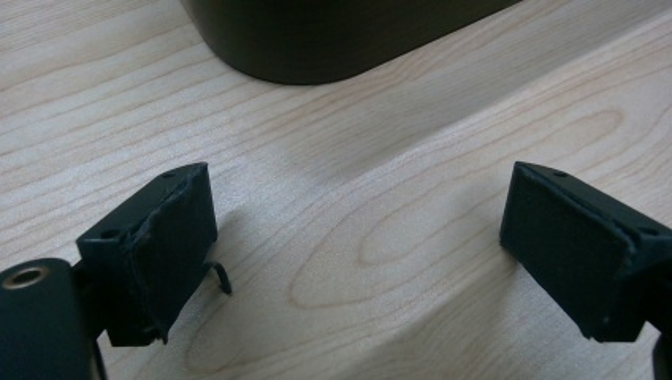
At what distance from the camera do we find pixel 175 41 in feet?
0.425

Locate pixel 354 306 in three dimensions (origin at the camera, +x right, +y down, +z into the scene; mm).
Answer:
(5, 31, 92)

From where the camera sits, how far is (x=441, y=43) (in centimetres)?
13.1

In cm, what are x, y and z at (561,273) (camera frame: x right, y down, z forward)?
(4.6, 1.7, 7.0)

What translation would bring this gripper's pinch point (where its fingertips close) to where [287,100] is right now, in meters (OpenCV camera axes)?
(-0.027, -0.033, 0.008)

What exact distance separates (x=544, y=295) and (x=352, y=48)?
0.304 feet

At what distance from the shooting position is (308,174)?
0.108m

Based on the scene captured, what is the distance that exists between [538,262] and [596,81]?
9.0cm

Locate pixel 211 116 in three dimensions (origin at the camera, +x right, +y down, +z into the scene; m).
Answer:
(-0.042, -0.025, 0.116)

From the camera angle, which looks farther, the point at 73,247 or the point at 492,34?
the point at 492,34

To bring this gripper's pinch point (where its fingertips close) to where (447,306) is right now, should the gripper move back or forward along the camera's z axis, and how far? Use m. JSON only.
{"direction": "back", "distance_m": 0.019}

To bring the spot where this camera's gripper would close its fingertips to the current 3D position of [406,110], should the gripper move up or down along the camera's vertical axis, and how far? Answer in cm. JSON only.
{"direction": "up", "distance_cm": 3.0}

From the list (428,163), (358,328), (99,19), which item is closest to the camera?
(358,328)

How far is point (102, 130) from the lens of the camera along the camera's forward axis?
11.3 centimetres

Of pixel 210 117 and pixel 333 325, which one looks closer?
pixel 333 325

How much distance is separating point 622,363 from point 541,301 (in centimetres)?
2.3

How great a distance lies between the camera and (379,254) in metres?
0.098

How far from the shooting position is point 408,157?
4.36 inches

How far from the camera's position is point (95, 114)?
0.379 ft

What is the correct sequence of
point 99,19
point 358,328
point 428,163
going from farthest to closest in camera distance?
1. point 99,19
2. point 428,163
3. point 358,328

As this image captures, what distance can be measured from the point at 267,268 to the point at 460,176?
0.065 meters

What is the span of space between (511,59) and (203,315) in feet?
0.445

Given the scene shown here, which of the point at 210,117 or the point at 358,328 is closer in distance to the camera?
the point at 358,328

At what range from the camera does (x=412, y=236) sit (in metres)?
0.100

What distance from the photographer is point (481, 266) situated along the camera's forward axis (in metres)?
0.097

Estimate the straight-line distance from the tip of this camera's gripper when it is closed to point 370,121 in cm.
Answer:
2.6

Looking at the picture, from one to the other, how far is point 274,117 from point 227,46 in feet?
0.092
